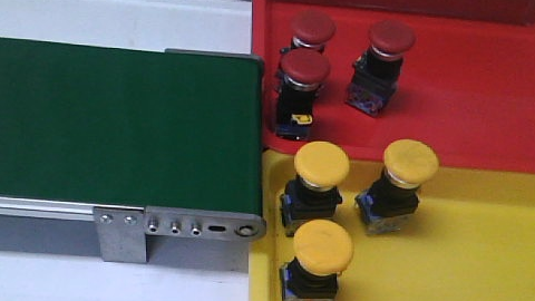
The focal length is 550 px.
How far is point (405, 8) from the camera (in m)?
0.586
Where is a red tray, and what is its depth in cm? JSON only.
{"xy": [484, 93], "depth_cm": 52.9}
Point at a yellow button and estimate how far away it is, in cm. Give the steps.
Pixel: (322, 245)
Edge pixels: (293, 248), (352, 248)
Size in pixels = 352 - 293 = 59 px
Actual size ≈ 3.6 cm
Distance = focal length * actual size / size in pixels = 550 * 3.6 / 59 = 33.6 cm
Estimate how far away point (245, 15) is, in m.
0.577
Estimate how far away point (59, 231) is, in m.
0.424
